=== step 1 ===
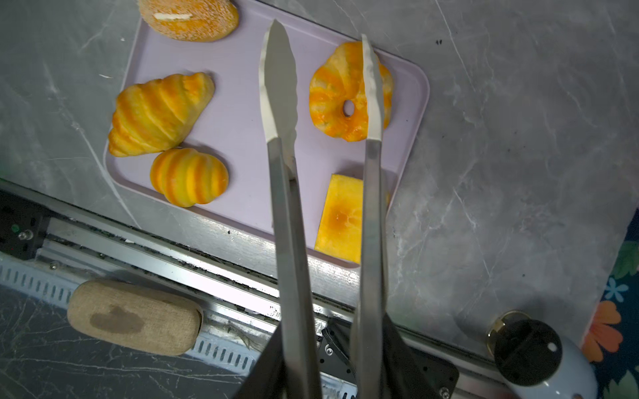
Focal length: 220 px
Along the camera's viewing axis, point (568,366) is 236 millimetres out.
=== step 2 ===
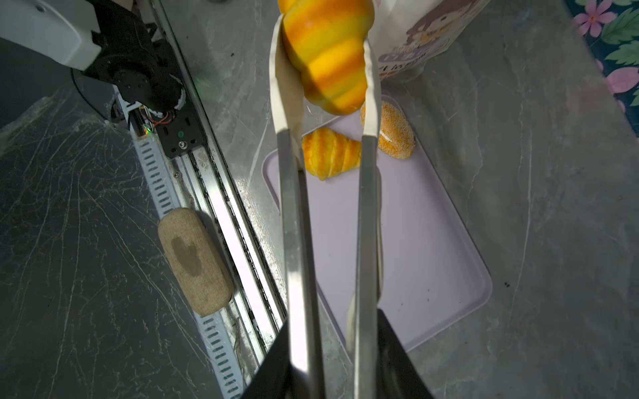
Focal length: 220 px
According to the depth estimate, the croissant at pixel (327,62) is 113 millimetres from the camera.
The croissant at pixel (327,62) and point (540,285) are 503 millimetres apart.
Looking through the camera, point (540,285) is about 391 millimetres away.
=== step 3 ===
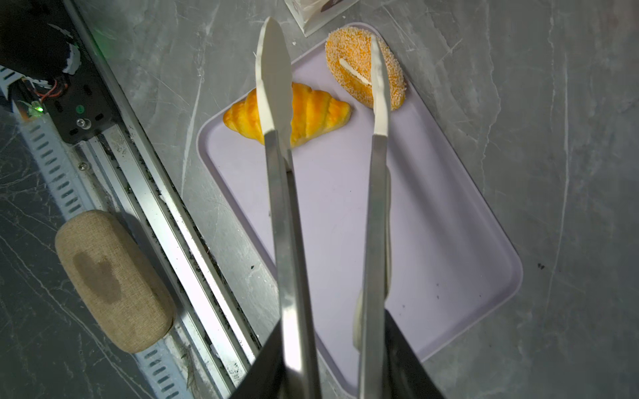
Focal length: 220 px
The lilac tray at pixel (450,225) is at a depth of 290 millimetres.
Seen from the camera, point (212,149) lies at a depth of 288 millimetres.
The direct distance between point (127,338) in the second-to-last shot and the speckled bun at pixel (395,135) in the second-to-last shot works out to 527 millimetres.
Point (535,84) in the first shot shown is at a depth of 304 millimetres.
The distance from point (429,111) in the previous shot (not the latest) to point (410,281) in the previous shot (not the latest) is 287 millimetres.
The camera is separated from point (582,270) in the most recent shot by 294 millimetres.
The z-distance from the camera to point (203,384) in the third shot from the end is 319 millimetres.
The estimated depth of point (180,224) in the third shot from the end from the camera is 315 millimetres.
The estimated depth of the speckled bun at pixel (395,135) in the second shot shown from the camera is 356 millimetres.
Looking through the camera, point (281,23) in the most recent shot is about 296 millimetres away.
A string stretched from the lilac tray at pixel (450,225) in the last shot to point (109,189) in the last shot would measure 438 millimetres.
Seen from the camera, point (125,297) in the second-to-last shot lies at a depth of 367 millimetres.
